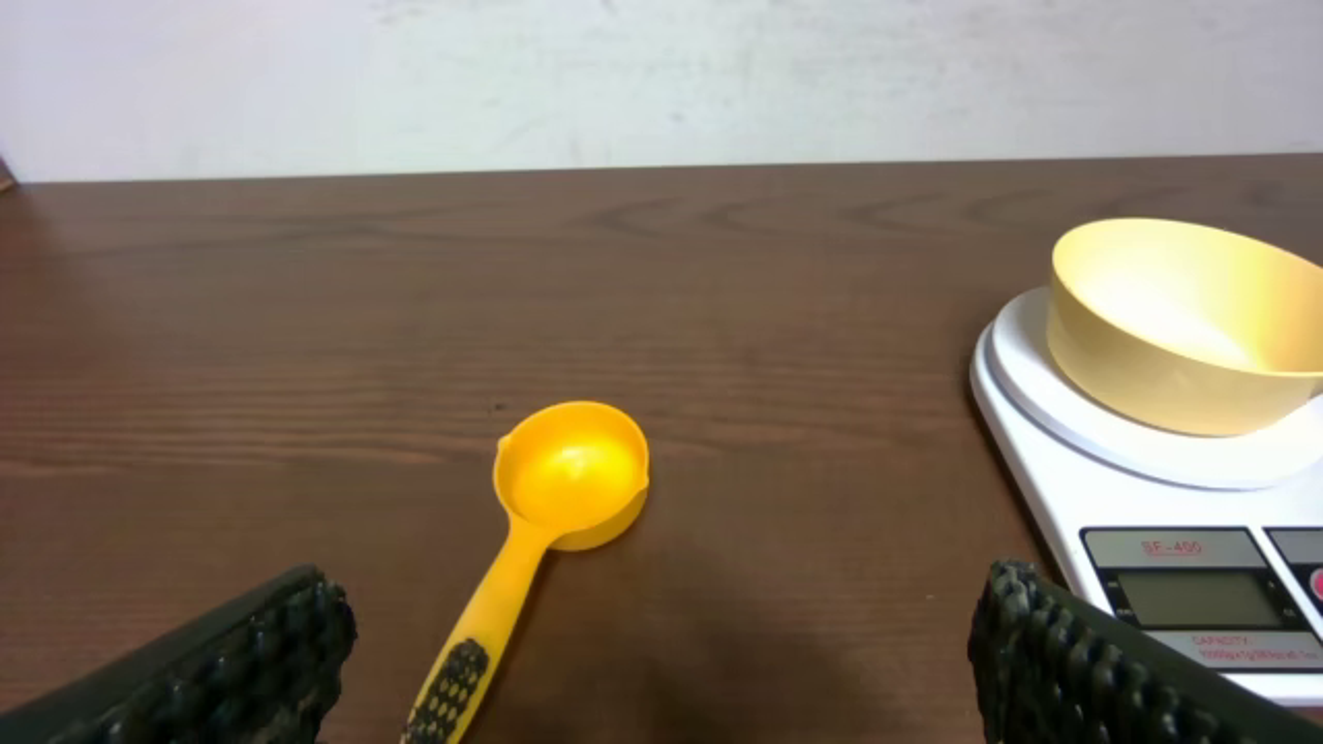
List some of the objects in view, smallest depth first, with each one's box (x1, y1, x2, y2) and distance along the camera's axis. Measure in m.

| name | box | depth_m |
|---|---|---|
| white digital kitchen scale | [972, 287, 1323, 707] | 0.254 |
| yellow plastic scoop | [401, 401, 649, 744] | 0.302 |
| pale yellow bowl | [1048, 219, 1323, 436] | 0.319 |

